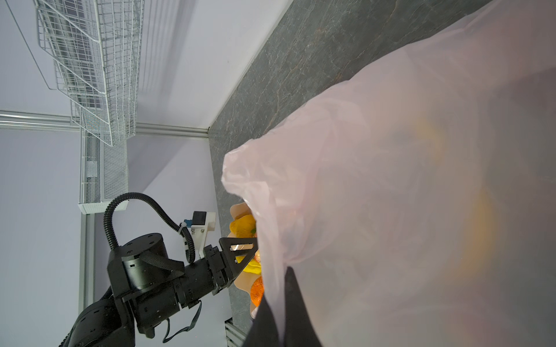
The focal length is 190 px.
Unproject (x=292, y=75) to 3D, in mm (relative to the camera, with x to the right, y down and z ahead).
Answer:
(29, -181, 400)

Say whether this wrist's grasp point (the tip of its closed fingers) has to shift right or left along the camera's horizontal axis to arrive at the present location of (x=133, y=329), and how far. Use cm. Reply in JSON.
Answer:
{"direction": "left", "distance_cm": 19.7}

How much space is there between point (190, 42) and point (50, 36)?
0.257 meters

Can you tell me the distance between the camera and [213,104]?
0.717m

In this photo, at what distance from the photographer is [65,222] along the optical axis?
58.9cm

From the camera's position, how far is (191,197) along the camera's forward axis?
0.770 m

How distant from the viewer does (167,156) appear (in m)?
0.771

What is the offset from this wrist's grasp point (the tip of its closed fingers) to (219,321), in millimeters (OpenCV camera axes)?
(-217, 471, 618)

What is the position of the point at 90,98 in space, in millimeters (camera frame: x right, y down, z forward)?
(-512, -181, 528)

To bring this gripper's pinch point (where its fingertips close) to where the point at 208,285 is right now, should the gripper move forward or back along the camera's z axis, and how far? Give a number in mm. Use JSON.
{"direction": "forward", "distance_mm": 217}

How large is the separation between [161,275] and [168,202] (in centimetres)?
51.5

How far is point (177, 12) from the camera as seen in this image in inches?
16.51

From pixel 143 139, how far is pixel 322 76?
727 millimetres

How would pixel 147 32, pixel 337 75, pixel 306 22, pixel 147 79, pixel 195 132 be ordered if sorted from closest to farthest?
1. pixel 337 75
2. pixel 306 22
3. pixel 147 32
4. pixel 147 79
5. pixel 195 132

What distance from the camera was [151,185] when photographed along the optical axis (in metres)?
0.722

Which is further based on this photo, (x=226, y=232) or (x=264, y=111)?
(x=226, y=232)

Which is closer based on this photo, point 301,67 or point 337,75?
point 337,75

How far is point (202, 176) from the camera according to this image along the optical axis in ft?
2.646

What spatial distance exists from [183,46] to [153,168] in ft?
1.458

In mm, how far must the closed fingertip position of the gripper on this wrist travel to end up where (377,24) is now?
319

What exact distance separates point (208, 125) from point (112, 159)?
352mm

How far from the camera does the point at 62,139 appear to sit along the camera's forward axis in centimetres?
64.5

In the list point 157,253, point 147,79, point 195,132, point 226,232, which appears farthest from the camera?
point 195,132

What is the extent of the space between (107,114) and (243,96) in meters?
0.321

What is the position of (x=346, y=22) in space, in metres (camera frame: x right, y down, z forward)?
(0.105, -0.211, 0.300)

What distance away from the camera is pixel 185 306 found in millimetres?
298

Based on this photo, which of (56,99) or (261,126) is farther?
(56,99)
